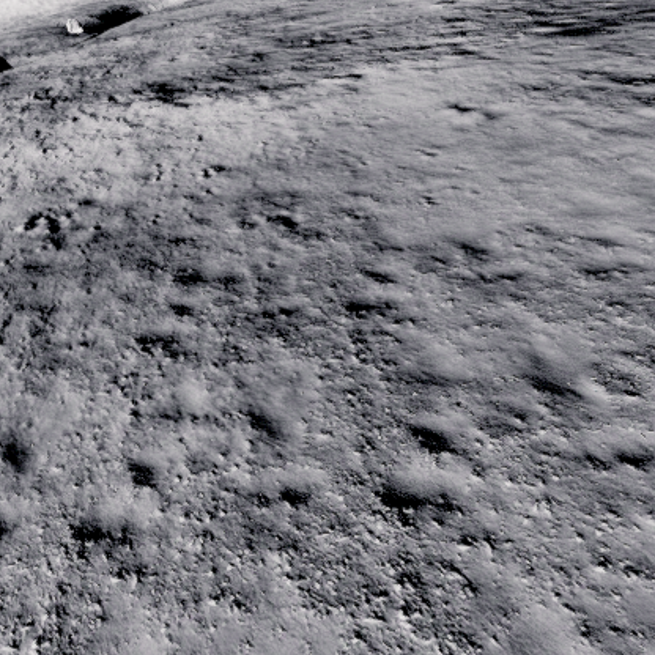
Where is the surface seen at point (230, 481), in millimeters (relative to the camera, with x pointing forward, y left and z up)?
(6723, 1352, -2120)

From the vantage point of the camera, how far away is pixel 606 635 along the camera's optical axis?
4925 mm

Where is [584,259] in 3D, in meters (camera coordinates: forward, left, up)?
(9.82, -4.60, 1.21)

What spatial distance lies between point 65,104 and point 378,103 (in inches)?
814

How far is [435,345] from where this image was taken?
8.43m

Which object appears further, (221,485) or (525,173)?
(525,173)

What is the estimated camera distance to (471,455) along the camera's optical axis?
6.67 meters

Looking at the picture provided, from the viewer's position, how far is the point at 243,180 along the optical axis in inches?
607

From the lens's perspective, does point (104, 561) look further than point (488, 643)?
Yes

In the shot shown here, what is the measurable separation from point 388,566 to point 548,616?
1.59 metres

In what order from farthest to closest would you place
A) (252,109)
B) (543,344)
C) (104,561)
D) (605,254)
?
(252,109) → (605,254) → (543,344) → (104,561)

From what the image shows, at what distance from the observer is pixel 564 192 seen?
11.9 meters

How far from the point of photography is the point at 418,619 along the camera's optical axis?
515cm

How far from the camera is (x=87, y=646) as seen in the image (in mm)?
5156

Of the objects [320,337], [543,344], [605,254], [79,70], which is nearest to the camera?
[543,344]

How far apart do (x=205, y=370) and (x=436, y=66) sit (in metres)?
18.8

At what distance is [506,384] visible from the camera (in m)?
7.58

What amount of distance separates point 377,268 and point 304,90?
15.3 m

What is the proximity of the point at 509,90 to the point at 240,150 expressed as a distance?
9.25 m

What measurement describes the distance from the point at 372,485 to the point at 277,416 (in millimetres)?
1864

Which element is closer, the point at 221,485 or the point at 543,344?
the point at 221,485

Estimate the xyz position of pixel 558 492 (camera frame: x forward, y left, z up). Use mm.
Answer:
(6152, -2662, -1945)

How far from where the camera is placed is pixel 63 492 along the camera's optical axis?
6851 mm
